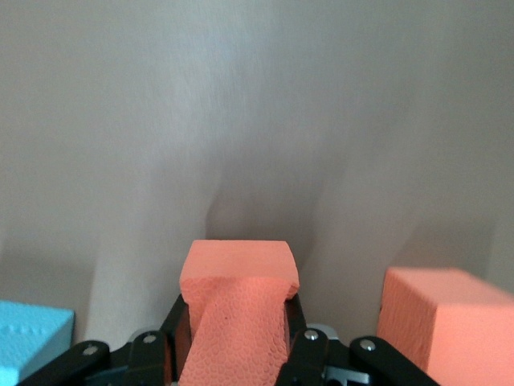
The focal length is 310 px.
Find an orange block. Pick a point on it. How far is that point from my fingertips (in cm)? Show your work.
Where the fingertips would meet: pixel (238, 307), depth ~ 16.4 cm
Orange block: pixel (238, 283), depth ~ 14.3 cm
Ahead = object depth - fingertip depth = 14.3 - 16.4 = -2.1 cm
Right of the fingertips ~ 0.1 cm
Down from the fingertips ~ -1.9 cm
Straight-line distance = sqrt(ahead**2 + right**2 + down**2) = sqrt((-2.1)**2 + 0.1**2 + (-1.9)**2) = 2.8 cm
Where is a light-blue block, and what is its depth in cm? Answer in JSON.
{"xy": [34, 331], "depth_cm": 19.4}
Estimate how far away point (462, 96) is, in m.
0.222
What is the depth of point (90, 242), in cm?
21.3
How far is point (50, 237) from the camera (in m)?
0.210
